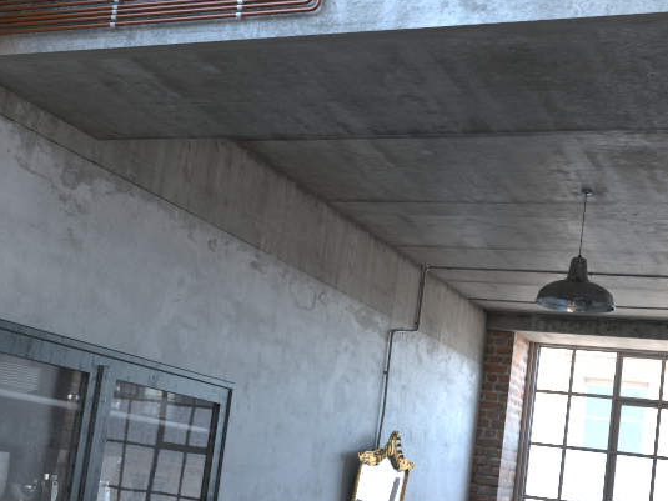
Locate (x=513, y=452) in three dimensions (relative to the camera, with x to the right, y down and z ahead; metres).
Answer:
(2.00, 2.25, 12.31)

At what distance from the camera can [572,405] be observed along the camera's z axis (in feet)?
40.9

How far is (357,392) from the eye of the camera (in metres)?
9.01

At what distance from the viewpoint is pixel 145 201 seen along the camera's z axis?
6.17m

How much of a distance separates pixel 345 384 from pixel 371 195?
1.64m

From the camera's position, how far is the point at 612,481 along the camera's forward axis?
12.1 m

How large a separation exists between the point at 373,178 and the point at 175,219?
166 cm

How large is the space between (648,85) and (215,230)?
11.0ft

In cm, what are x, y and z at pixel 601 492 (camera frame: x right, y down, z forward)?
(292, 265, 1211)

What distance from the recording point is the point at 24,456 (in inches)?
175

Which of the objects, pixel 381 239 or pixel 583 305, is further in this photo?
pixel 381 239

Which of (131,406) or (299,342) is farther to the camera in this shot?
(299,342)

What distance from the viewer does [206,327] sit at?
6.81m

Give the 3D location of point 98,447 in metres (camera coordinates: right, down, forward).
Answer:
(-1.05, 0.88, 4.85)

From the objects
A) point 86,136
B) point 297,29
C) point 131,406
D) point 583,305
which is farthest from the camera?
point 583,305

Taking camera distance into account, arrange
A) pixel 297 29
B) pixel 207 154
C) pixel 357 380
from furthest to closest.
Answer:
pixel 357 380 → pixel 207 154 → pixel 297 29

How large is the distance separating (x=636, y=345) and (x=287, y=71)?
8.43 metres

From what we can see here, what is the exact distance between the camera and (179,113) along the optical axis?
16.9 feet

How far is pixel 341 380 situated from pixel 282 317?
46.6 inches

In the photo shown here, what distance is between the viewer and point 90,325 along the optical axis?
5.74m

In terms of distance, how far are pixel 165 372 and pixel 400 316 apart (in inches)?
185

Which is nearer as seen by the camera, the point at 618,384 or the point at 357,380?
the point at 357,380

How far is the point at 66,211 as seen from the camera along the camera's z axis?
5543 millimetres
